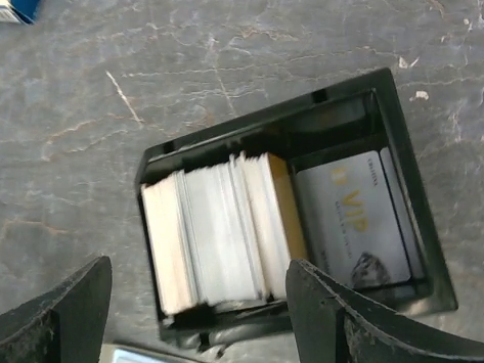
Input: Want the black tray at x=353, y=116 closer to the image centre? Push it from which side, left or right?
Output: right
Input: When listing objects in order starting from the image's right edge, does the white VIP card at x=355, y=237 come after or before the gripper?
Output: before
